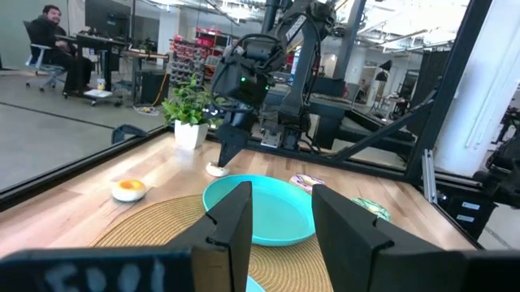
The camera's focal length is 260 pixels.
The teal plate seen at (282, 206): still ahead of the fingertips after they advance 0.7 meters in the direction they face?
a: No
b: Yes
a: No
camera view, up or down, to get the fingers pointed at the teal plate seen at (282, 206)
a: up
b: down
b: down
